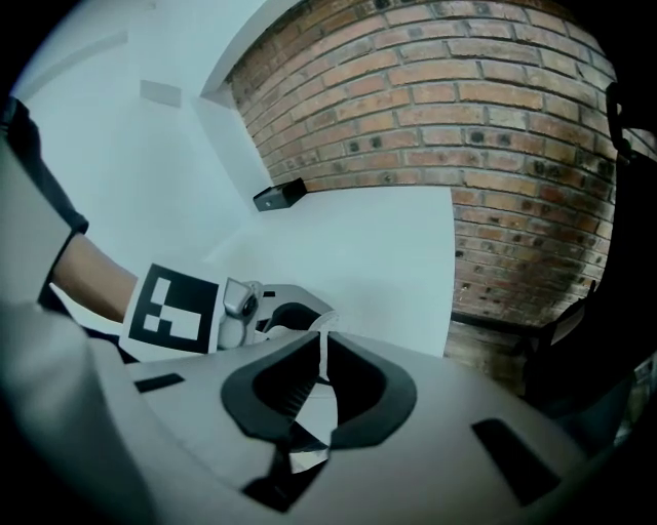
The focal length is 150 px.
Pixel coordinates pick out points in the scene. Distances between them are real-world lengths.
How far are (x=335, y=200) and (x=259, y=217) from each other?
1.280ft

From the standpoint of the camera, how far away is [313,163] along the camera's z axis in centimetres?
57.1

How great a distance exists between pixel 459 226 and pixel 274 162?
82.4 cm

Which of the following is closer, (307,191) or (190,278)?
(190,278)

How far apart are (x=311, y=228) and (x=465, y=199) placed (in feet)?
1.577

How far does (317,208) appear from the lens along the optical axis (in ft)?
1.729

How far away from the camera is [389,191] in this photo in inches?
17.82

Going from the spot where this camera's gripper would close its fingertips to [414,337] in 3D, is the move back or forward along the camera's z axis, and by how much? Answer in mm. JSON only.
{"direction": "forward", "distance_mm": 58}

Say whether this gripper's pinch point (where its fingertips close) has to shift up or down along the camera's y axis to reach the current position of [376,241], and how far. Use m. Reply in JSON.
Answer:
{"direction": "up", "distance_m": 0.089}

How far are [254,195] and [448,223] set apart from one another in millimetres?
818

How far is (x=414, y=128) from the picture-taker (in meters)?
0.318

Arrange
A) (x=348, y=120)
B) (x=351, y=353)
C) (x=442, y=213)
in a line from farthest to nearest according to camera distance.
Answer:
(x=348, y=120) > (x=442, y=213) > (x=351, y=353)

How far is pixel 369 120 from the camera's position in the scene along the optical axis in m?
0.362

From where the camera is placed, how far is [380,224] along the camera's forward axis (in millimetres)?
349

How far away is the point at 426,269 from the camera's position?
0.224 metres

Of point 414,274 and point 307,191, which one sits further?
point 307,191

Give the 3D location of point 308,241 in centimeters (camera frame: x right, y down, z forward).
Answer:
(-5.0, -4.5, 39.5)

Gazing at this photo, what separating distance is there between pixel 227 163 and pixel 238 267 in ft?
1.750

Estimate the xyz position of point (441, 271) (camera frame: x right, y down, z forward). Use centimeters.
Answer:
(17.7, 1.9, 21.1)

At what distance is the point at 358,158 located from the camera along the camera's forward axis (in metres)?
0.468

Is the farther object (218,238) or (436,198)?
(218,238)

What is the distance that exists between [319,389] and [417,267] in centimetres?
22.7

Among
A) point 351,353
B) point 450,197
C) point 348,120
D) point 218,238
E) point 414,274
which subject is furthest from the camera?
point 218,238

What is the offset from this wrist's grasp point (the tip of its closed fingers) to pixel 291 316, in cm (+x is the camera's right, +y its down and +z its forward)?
(-3.4, 1.1, 5.8)

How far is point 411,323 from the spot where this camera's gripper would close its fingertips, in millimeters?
138

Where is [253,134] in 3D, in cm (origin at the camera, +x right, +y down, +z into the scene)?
(-36.7, -60.8, 59.6)

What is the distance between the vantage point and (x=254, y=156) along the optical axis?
0.662m
